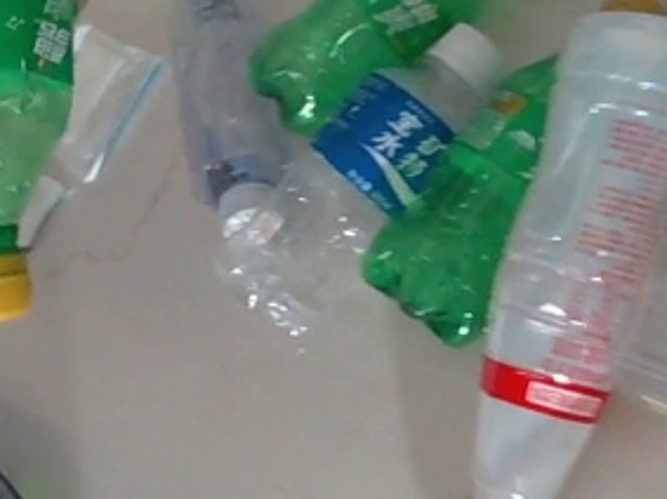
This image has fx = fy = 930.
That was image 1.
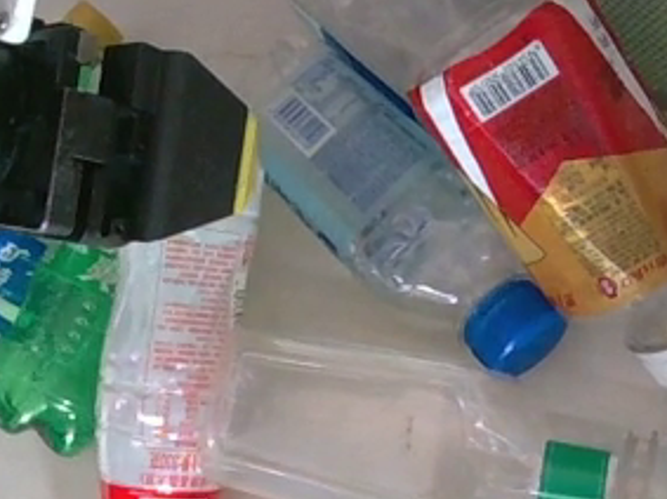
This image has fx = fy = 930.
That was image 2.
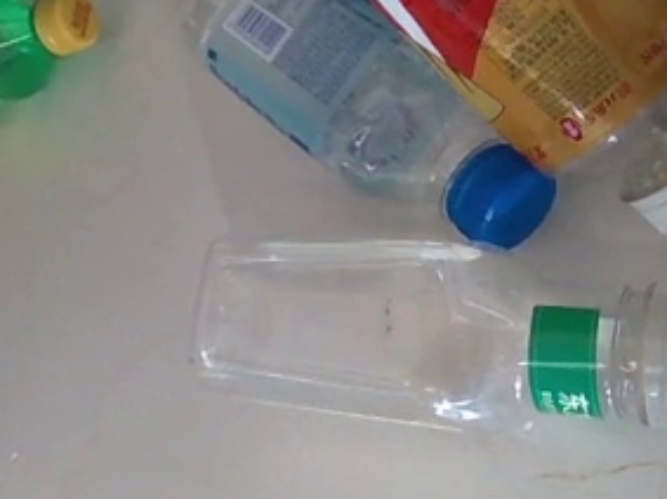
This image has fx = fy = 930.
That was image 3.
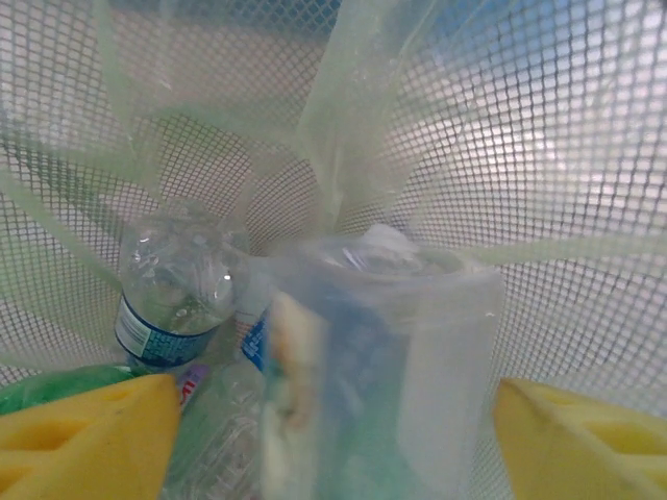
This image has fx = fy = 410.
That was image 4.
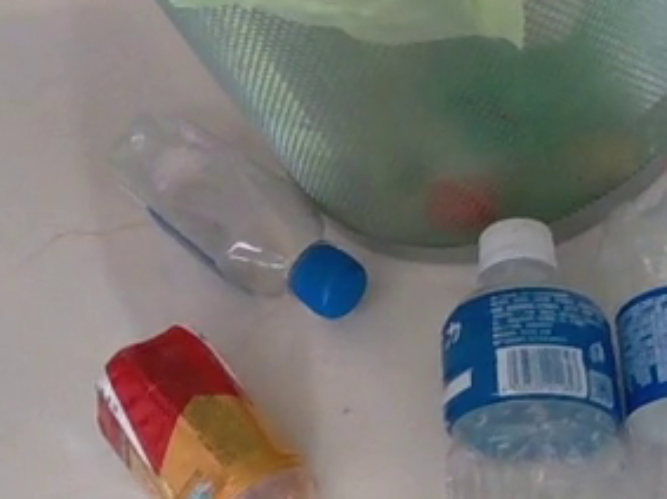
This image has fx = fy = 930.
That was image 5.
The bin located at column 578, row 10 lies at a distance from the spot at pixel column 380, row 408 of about 0.19 metres.
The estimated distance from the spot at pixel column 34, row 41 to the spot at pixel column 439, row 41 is 0.44 metres.
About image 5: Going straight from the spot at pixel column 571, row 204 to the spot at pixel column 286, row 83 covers 0.14 metres.
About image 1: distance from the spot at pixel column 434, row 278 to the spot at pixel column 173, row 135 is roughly 0.26 metres
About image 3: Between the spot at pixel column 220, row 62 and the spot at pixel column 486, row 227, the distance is 0.13 metres.
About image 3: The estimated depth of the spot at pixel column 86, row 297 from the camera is 0.44 metres.
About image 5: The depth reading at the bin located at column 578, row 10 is 0.31 metres.
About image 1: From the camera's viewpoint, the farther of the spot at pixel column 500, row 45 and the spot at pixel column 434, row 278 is the spot at pixel column 500, row 45.
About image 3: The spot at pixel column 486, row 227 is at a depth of 0.30 metres.
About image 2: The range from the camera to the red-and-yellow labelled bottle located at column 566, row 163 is 0.27 metres.
